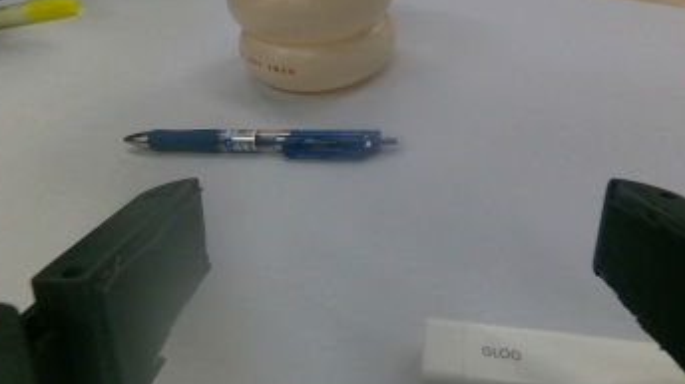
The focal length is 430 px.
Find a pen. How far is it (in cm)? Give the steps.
Pixel: (303, 144)
Endpoints: (130, 144), (395, 144)
Span in pixels = 395 - 130 = 265 px
Physical span ~ 14.7 cm
Distance from the camera = focal length * physical span / span in pixels = 430 * 14.7 / 265 = 23.9 cm
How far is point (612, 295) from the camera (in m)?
0.153
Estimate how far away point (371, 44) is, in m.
0.261
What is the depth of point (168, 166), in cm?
22.4
